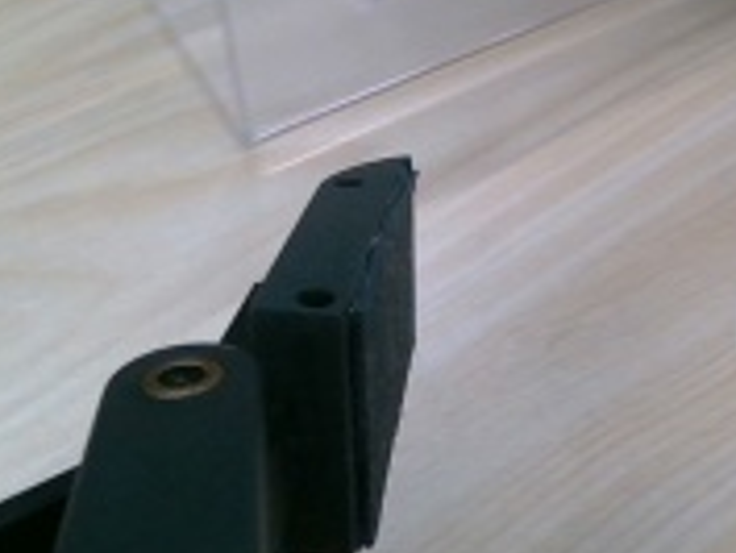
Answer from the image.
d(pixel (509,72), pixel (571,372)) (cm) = 7.8
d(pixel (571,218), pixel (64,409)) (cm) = 10.2
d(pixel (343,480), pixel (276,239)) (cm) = 10.6
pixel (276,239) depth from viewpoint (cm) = 18.5
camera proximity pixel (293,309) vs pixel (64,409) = pixel (293,309)
